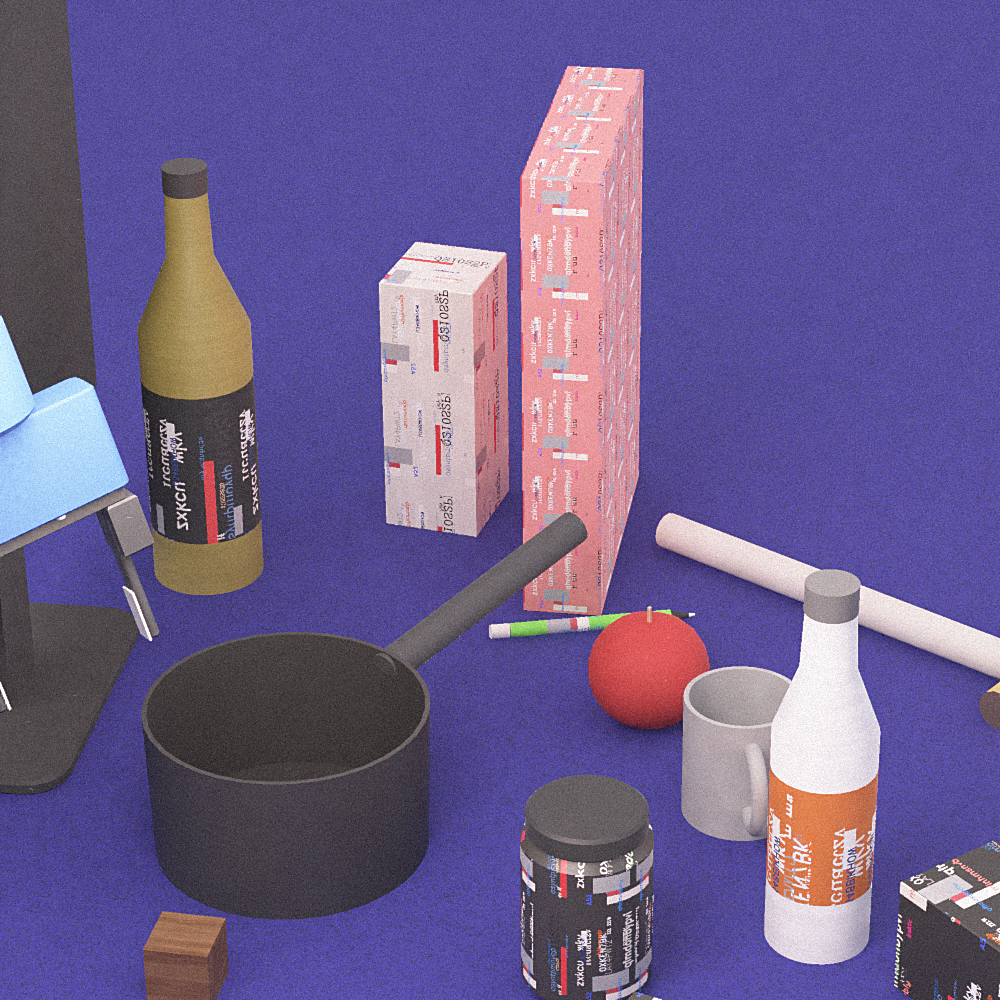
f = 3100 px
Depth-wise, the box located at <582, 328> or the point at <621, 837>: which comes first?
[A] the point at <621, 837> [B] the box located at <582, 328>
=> [A]
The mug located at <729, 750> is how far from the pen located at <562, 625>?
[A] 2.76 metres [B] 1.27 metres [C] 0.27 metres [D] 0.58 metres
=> [C]
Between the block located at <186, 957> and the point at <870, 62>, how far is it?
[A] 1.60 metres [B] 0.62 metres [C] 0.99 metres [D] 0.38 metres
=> [A]
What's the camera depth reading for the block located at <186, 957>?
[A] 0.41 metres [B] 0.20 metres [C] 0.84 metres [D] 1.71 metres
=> [D]
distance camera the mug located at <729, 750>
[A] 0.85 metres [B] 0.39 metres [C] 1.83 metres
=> [C]
